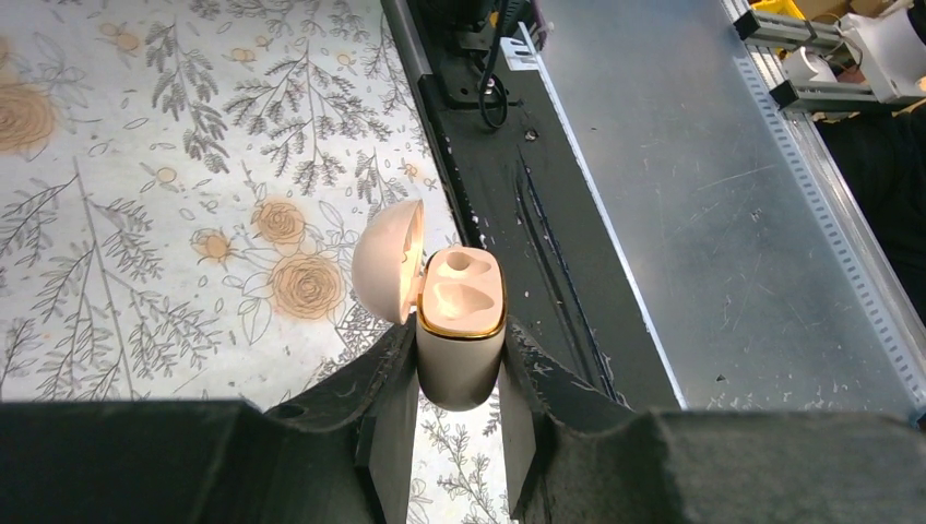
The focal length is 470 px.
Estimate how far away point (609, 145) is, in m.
0.430
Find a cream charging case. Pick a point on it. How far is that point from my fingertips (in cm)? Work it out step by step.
Where the fingertips would meet: at (458, 326), depth ≈ 14.9 cm
Cream charging case: at (454, 292), depth ≈ 11.8 cm
Ahead = object depth - fingertip depth = 11.8 - 14.9 = -3.1 cm
Right of the fingertips ≈ 0.0 cm
Down from the fingertips ≈ -1.2 cm
Total distance = √(ahead² + right² + down²) = √((-3.1)² + 0.0² + (-1.2)²) = 3.3 cm
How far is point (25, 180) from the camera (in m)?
0.229
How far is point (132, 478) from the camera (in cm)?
3.0
